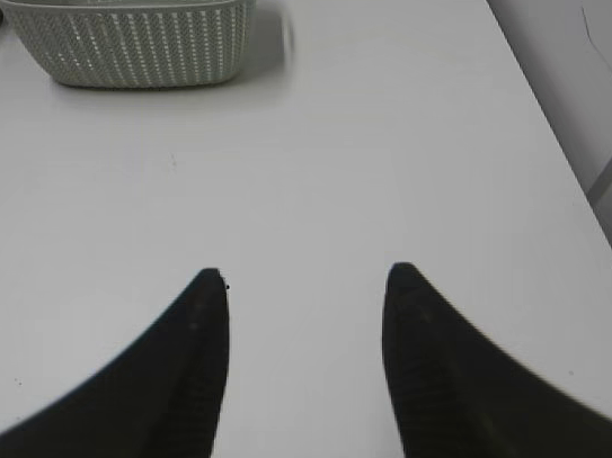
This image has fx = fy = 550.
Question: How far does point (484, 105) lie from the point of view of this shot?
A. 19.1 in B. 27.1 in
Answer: A. 19.1 in

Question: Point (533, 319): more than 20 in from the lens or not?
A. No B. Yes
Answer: A. No

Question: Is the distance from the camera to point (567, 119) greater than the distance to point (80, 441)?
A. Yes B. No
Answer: A. Yes

